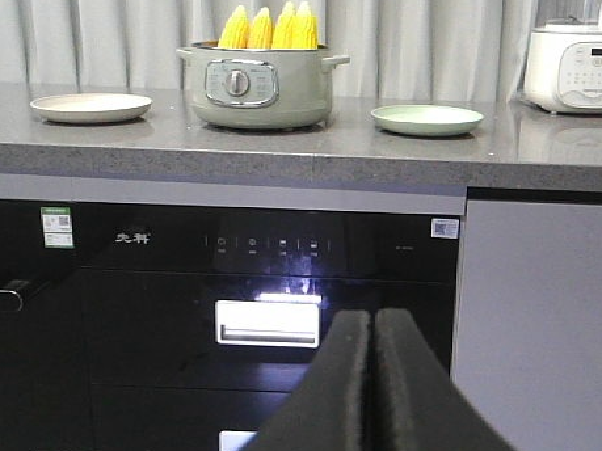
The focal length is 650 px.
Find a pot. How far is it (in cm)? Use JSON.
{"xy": [245, 88], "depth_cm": 102.2}
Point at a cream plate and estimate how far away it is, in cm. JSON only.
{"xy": [443, 125], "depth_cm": 105.6}
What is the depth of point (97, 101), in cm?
122.5
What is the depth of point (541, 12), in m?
1.45
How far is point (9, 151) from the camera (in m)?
0.96
